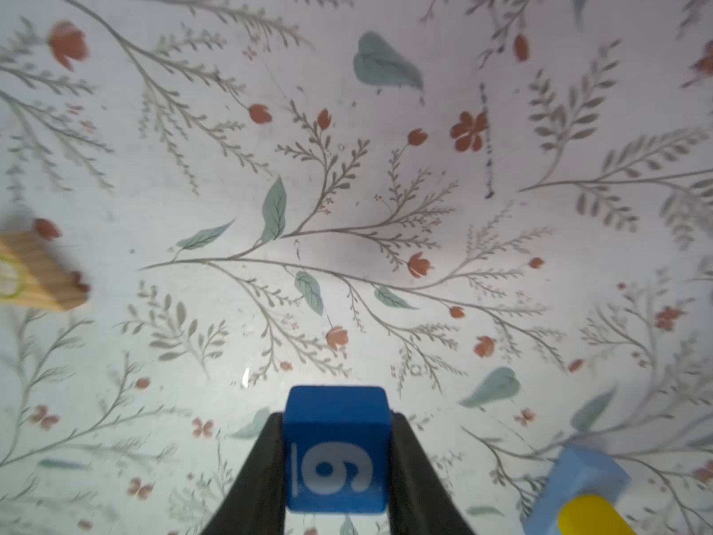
**Question:** Along the viewing direction, how far away is pixel (513,127)?
**Answer:** I'd estimate 0.137 metres.

**Question:** Say the depth of pixel (139,111).
**Answer:** About 0.121 metres.

**Question:** Find the depth of pixel (100,207).
**Answer:** The camera is 0.128 metres from pixel (100,207).

**Question:** Pixel (292,144) or pixel (380,428), which one's closer?
**Answer:** Closer: pixel (380,428)

